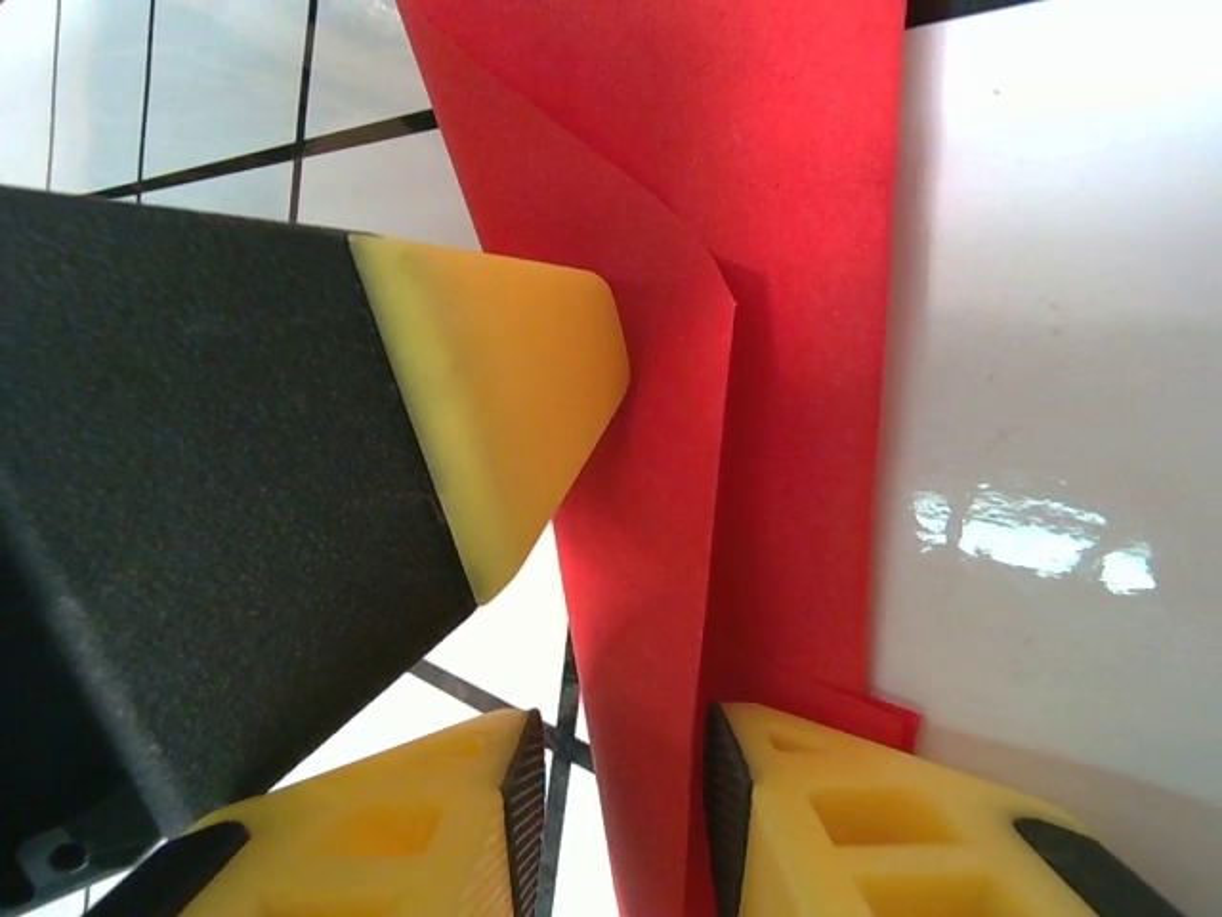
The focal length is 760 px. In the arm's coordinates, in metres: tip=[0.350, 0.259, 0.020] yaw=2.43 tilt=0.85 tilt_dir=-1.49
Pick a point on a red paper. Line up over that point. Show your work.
Red paper: pixel (694, 151)
Where the gripper would land: (664, 731)
Offset right in the picture: about 0.010 m
Offset up in the picture: about 0.074 m
Picture right, in the arm's axes = (cos(yaw), sin(yaw)) = (cos(2.43), sin(2.43)) = (-0.757, 0.653)
Picture up, in the arm's axes = (-sin(yaw), cos(yaw)) = (-0.653, -0.757)
Move = offset right * picture right + offset up * picture up = 0.010 * (-0.757, 0.653) + 0.074 * (-0.653, -0.757) = (-0.056, -0.049) m
Target = tip + move = (0.350, 0.259) + (-0.056, -0.049) = (0.294, 0.210) m
Distance to move = sqrt((-0.056)^2 + (-0.049)^2) = 0.074 m
Lined up already (within 0.02 m)? 0.074 >= 0.02, so no
